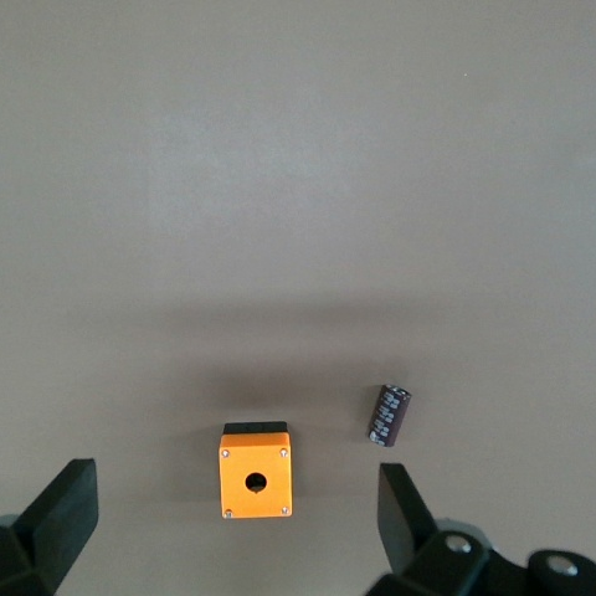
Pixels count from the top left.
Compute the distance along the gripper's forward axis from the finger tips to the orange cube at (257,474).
12.6 in from the fingertips.
